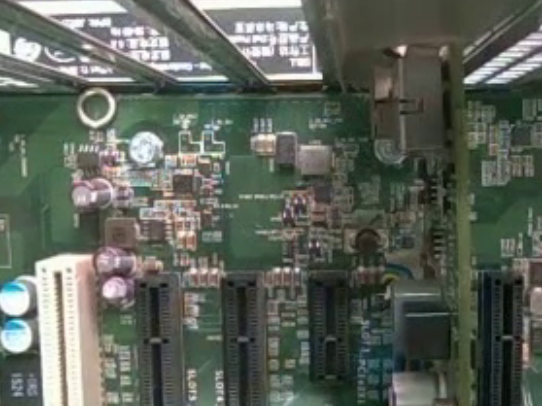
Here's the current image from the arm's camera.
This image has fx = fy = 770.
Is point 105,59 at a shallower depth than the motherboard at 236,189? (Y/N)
Y
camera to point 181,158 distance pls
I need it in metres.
approximately 0.186 metres
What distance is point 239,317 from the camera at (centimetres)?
approximately 18.4 centimetres
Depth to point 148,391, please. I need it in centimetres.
approximately 18.8 centimetres
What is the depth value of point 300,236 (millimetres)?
approximately 184 millimetres
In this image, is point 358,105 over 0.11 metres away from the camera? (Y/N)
Y
